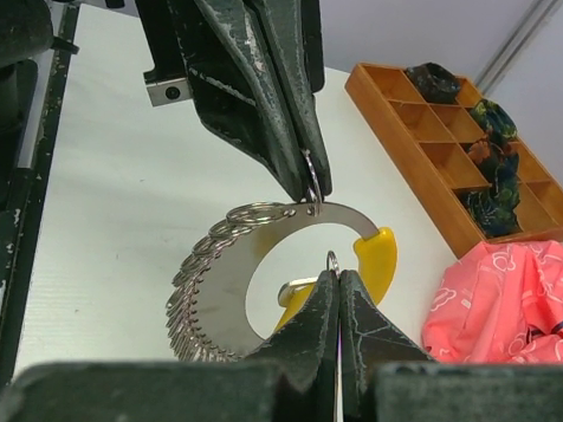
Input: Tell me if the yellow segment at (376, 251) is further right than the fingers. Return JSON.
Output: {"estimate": true}
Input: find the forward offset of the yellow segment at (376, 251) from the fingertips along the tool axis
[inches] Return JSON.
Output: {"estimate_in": 1.0}
